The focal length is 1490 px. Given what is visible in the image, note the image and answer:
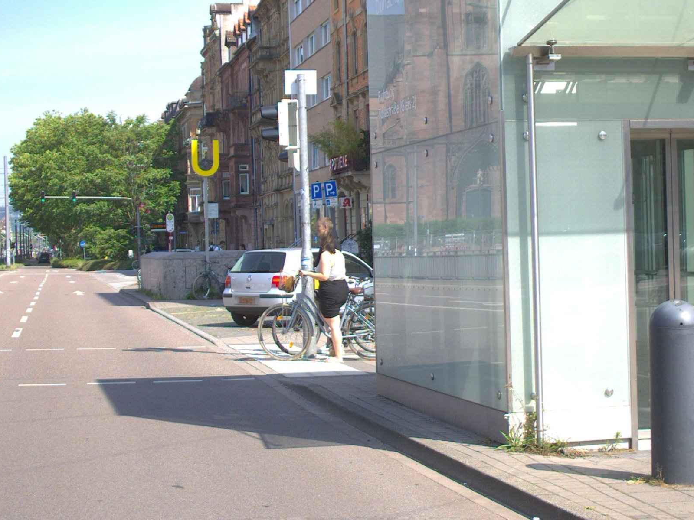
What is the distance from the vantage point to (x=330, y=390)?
1364 cm

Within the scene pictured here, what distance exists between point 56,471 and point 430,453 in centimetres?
247

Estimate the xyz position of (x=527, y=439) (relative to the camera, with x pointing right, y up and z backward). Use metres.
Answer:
(1.15, -1.14, -9.48)

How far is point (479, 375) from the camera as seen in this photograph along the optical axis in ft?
33.7

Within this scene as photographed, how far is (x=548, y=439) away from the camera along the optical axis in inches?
375

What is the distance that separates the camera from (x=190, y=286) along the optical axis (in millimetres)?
41684

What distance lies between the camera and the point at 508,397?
9794 mm

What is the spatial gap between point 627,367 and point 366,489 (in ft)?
6.54

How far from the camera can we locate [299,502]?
850 centimetres

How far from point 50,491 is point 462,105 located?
3909 millimetres

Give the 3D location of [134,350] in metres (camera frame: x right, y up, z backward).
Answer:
(-2.96, -1.26, -20.73)

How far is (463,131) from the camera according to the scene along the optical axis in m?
10.6

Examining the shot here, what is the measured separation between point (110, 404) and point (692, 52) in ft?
21.4

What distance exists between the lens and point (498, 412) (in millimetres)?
9983

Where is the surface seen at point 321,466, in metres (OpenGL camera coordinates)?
(-0.17, -1.37, -9.87)

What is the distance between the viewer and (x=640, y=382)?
384 inches

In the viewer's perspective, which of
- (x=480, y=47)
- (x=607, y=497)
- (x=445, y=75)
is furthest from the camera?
(x=445, y=75)

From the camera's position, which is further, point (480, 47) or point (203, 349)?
point (203, 349)

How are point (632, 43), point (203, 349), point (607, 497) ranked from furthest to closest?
point (203, 349) → point (632, 43) → point (607, 497)

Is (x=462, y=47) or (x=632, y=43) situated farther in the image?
(x=462, y=47)

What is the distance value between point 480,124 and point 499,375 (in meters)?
1.72

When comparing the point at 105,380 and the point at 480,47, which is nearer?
the point at 480,47

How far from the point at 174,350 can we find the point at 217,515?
41.6 ft
